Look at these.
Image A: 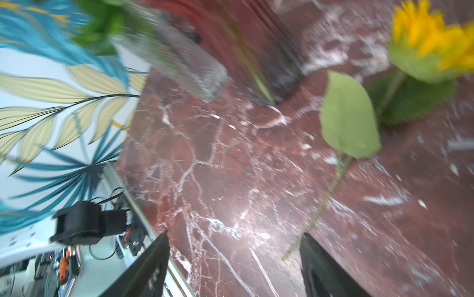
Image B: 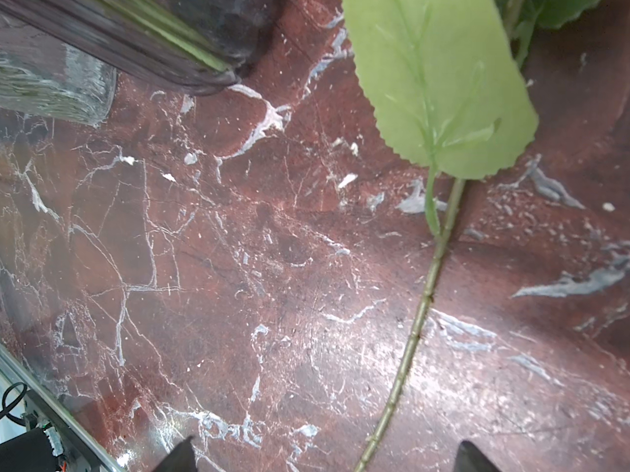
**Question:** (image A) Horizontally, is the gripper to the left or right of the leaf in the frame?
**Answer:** Left

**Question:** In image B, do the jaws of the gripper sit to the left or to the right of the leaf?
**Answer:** Left

